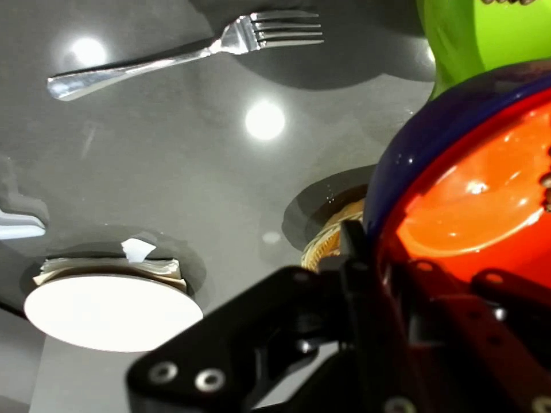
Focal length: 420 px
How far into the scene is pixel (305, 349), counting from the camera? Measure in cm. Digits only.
12.2
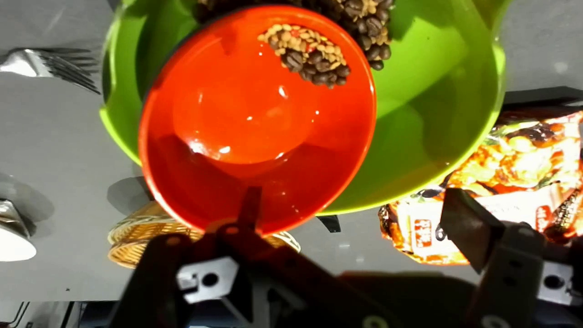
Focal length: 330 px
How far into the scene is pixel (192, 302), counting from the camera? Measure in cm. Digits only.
11.3
